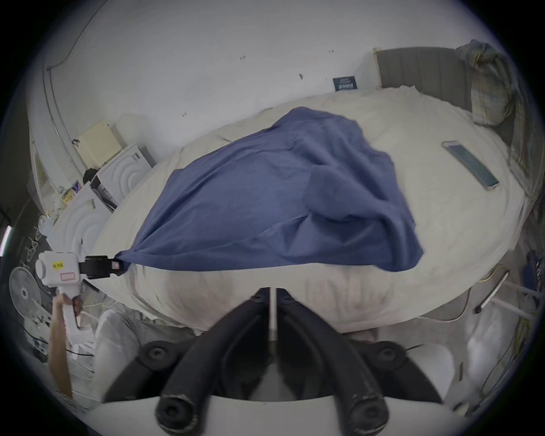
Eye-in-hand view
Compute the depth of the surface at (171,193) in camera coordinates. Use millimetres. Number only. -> 426
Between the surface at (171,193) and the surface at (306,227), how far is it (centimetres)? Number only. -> 43
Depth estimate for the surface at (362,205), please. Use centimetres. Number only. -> 14
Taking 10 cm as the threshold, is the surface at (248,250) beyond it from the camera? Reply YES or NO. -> YES
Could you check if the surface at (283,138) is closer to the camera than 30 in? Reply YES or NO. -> YES
